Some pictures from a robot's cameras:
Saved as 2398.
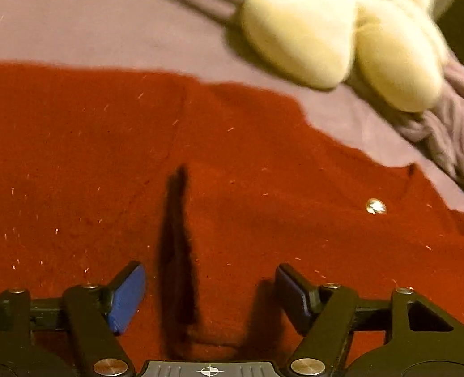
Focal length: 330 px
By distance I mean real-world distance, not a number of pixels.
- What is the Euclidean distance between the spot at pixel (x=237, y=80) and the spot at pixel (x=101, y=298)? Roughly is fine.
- about 263 mm
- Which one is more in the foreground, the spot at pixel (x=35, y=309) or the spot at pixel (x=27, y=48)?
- the spot at pixel (x=35, y=309)
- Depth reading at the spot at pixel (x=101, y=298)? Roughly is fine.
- about 95 mm
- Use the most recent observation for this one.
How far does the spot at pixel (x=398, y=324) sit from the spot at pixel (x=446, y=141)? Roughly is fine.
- about 493 mm
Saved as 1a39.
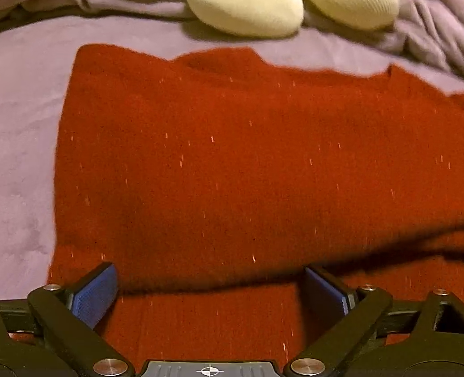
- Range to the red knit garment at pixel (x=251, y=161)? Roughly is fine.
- about 184 mm
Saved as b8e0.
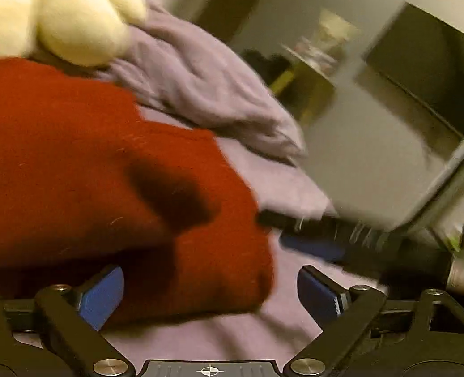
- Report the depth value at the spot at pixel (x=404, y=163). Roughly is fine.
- about 1821 mm
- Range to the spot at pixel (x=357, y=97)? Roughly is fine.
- about 2112 mm
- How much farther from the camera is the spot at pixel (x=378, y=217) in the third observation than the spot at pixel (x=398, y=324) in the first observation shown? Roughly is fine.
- 1847 mm
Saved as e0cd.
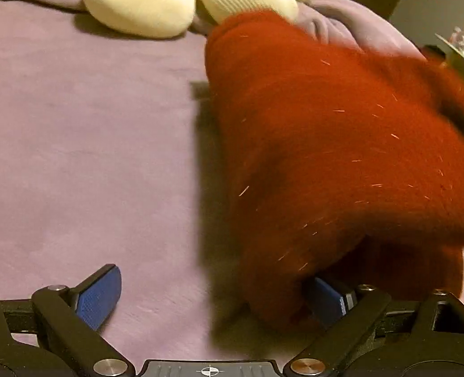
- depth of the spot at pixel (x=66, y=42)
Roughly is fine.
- about 343 mm
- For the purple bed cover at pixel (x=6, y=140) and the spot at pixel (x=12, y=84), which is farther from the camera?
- the spot at pixel (x=12, y=84)
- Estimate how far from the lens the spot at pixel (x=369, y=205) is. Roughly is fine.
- about 116 mm
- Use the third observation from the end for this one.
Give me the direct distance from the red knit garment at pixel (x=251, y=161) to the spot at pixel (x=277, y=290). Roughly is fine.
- about 72 mm
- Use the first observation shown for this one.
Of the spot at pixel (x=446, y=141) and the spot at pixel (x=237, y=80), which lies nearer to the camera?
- the spot at pixel (x=237, y=80)
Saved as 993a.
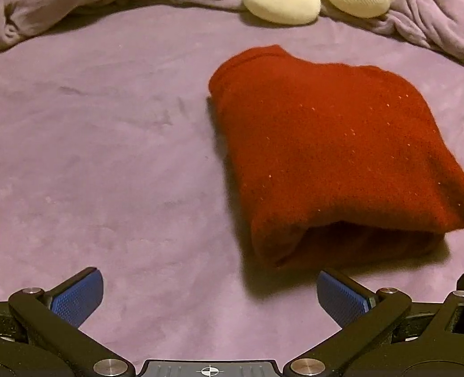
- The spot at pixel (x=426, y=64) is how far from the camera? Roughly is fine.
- about 544 mm
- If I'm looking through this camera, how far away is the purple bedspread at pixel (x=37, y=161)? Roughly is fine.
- about 379 mm
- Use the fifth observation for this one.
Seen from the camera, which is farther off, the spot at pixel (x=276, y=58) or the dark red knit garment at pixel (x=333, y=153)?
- the spot at pixel (x=276, y=58)
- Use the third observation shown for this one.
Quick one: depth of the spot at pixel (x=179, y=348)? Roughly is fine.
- about 226 mm
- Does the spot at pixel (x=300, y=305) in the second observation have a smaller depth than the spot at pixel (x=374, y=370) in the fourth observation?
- nope
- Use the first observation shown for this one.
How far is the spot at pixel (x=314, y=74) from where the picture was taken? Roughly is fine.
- about 376 mm
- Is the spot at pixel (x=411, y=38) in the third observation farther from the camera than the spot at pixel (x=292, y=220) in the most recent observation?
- yep
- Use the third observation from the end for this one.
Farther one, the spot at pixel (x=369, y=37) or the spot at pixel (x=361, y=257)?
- the spot at pixel (x=369, y=37)
